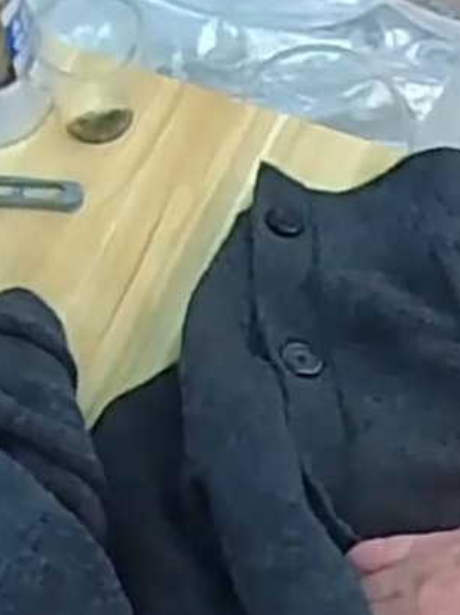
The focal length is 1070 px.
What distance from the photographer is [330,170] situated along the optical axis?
2.120 ft

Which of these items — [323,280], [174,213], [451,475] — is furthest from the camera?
[174,213]

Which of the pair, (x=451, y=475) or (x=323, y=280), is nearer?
(x=451, y=475)

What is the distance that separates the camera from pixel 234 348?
0.532 m

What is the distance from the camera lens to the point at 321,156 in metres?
0.649

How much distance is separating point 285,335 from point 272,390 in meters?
0.049

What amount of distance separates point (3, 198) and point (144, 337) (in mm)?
131

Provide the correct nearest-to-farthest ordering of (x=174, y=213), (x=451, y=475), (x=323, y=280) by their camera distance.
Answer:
(x=451, y=475)
(x=323, y=280)
(x=174, y=213)

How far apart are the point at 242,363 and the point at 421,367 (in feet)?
0.292

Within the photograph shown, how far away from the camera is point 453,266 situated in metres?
0.558

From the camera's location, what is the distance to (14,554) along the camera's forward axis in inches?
15.37

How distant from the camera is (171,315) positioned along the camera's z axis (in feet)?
2.014

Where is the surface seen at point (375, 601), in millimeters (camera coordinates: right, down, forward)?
(59, 118, 423)

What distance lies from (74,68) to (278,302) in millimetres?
228

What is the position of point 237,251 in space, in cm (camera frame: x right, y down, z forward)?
(0.4, -3.0, 59.2)

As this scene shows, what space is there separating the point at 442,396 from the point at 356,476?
0.057 metres

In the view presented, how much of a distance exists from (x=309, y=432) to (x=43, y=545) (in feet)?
0.538

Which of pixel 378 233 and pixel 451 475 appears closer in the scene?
pixel 451 475

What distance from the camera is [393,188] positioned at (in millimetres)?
623

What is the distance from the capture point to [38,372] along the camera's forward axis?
20.33 inches

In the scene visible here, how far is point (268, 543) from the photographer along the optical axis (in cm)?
41.8

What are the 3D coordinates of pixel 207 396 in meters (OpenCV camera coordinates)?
(-0.011, 0.041, 0.490)
